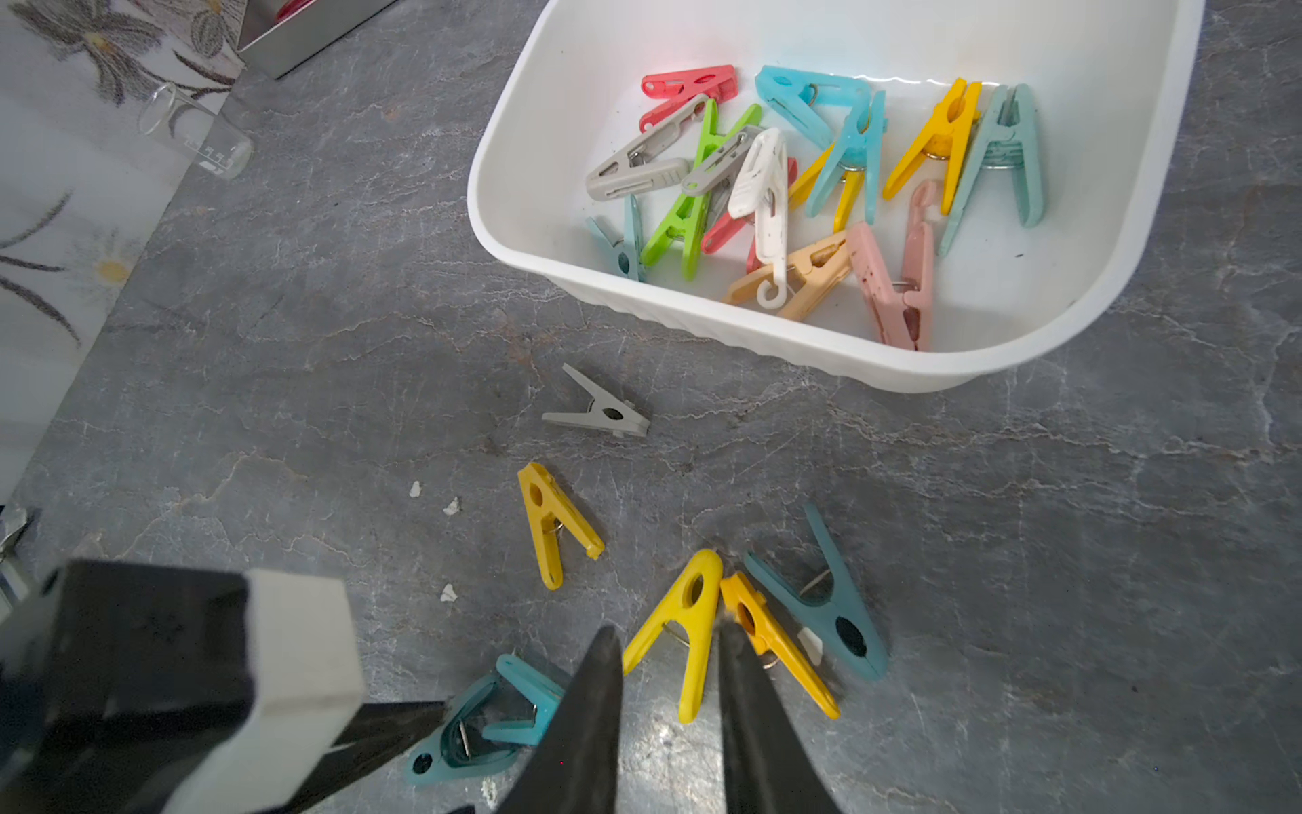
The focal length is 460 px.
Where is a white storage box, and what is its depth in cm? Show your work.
Pixel: (1100, 57)
Endpoints: (468, 196), (1159, 196)
Apparent size = 1159 − 468 = 691 px
Real size ≈ 23.8 cm
Distance = focal length × real size / apparent size = 460 × 23.8 / 691 = 15.8 cm
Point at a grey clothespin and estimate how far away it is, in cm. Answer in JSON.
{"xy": [612, 416], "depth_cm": 22.6}
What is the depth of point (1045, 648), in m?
0.153
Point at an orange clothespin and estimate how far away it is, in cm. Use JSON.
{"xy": [942, 140], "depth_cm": 19.7}
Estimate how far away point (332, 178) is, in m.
0.377
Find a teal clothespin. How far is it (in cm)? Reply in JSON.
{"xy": [838, 617], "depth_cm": 16.7}
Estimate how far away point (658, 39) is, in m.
0.249
